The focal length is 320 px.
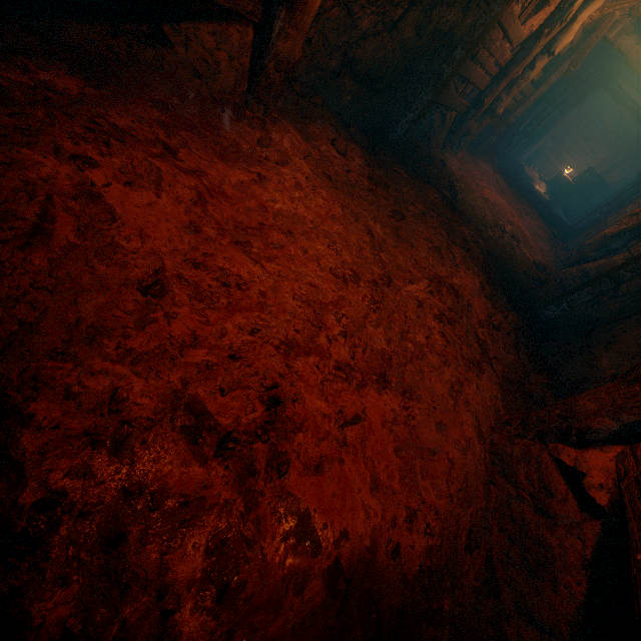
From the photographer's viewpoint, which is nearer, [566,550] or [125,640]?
[125,640]

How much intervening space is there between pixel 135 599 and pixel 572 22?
1078cm

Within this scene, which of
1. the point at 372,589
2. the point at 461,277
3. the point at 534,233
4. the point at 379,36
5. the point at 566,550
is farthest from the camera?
the point at 534,233

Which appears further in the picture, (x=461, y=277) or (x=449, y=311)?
(x=461, y=277)

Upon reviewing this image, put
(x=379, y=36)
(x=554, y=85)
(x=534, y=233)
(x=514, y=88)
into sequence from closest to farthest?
(x=379, y=36) → (x=514, y=88) → (x=534, y=233) → (x=554, y=85)

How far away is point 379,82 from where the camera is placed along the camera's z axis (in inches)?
203

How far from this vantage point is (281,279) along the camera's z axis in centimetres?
246

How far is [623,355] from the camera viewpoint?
393cm

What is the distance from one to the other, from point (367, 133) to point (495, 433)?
515cm

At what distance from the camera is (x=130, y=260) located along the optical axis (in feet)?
6.09

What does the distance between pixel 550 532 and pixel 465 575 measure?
690 millimetres

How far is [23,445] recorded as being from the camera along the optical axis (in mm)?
1229

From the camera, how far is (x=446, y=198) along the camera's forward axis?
5.27 m

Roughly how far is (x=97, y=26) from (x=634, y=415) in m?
4.84

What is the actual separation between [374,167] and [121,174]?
358 centimetres

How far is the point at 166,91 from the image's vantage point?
2855 mm

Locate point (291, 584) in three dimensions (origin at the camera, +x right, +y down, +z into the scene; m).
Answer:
(-0.13, 1.16, 1.41)

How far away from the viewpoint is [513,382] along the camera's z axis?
3740 mm

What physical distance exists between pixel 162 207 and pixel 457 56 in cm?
558

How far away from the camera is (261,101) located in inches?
128

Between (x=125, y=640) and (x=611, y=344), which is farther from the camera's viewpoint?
(x=611, y=344)

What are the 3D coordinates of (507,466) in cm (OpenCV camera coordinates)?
(150, 117, 258)

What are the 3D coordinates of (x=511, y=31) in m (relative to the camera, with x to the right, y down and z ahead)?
(3.39, -5.13, 5.69)
